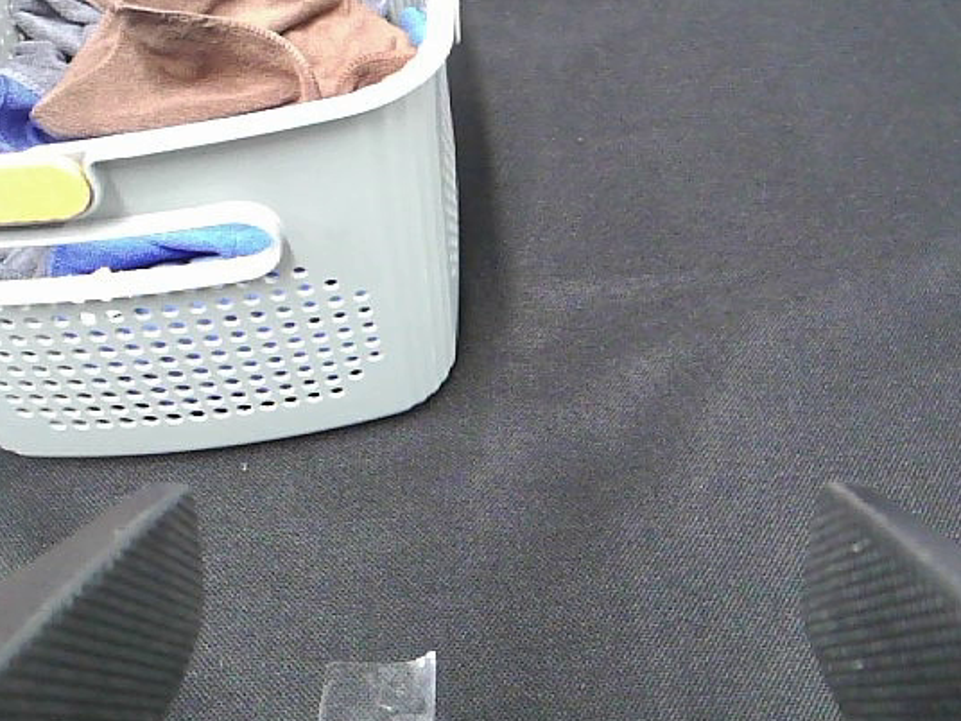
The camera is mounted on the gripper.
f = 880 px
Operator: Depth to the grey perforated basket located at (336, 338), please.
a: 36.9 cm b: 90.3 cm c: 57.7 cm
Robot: a: 36.9 cm
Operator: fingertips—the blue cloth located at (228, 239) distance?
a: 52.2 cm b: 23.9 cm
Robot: b: 23.9 cm
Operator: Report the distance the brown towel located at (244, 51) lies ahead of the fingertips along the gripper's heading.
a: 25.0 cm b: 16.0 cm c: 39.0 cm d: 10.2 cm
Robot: c: 39.0 cm
